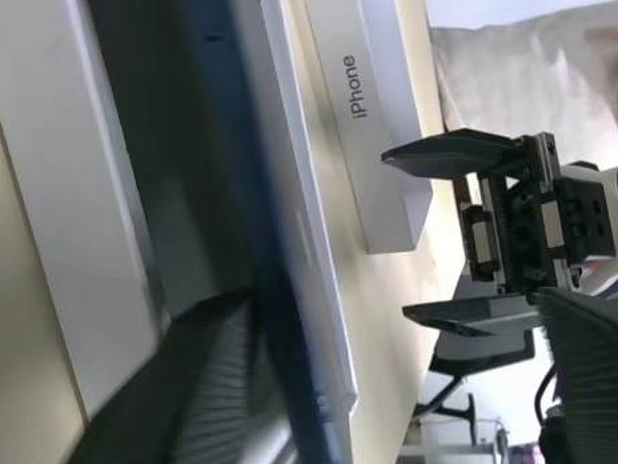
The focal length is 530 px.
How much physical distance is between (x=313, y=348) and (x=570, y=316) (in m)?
0.044

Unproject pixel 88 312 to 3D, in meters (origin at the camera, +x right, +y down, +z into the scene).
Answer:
(-0.042, 0.015, 0.103)

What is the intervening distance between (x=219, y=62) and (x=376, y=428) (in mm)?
246

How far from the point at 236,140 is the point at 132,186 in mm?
24

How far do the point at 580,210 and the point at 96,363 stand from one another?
19.3 cm

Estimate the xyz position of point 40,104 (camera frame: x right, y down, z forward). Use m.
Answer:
(-0.048, -0.023, 0.099)

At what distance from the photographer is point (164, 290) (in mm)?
105

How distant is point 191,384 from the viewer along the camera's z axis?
0.069 meters

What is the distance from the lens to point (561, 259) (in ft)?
0.691

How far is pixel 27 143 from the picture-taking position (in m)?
0.100

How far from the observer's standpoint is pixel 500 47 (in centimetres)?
72.2

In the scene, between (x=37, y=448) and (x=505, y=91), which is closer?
(x=37, y=448)

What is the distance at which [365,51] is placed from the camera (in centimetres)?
29.1

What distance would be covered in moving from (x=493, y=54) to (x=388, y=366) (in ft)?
1.839

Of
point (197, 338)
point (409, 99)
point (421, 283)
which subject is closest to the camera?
point (197, 338)

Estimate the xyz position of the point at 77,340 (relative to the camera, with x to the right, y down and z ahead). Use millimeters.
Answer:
(-45, 21, 105)

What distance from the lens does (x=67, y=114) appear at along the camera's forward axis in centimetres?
9.7

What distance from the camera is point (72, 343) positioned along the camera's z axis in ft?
0.346

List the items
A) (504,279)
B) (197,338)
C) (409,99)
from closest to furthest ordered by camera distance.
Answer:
(197,338), (504,279), (409,99)

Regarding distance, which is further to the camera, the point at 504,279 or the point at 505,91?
the point at 505,91

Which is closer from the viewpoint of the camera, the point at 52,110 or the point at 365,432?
the point at 52,110

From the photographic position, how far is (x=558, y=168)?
221 millimetres
